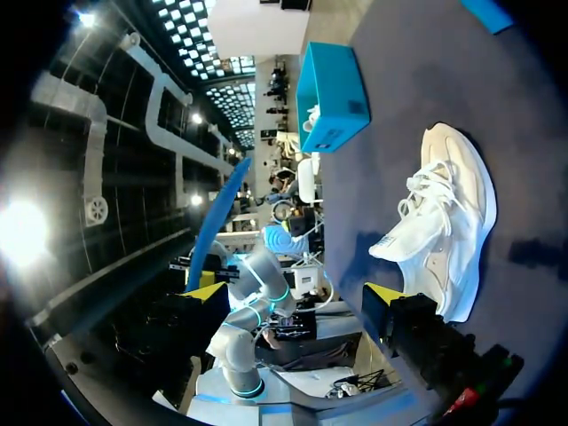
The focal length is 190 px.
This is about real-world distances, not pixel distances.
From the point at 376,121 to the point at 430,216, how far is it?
13.58 inches

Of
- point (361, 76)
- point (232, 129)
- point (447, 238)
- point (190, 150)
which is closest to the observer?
point (447, 238)

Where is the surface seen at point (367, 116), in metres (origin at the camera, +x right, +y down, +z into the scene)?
(0.189, -0.269, 0.416)

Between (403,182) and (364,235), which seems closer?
(403,182)

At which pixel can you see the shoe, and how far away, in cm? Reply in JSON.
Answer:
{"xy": [443, 221], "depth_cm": 14.6}

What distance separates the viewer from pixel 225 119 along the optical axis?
23.196ft

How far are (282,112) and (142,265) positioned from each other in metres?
7.204

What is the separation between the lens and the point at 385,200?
1.359 feet

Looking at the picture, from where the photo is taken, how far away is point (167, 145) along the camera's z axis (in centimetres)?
454.3

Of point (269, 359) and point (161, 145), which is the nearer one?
point (269, 359)

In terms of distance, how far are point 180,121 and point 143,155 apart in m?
2.241

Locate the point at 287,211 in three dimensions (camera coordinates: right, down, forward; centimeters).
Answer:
(-15.5, -12.4, 346.2)

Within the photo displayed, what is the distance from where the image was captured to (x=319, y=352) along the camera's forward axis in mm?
2346

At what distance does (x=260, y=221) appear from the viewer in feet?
21.757

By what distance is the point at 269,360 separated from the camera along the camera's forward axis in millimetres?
2383

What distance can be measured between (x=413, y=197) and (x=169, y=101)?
6.823 metres

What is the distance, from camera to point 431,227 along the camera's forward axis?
0.149 m

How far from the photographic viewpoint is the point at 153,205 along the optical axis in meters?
4.143
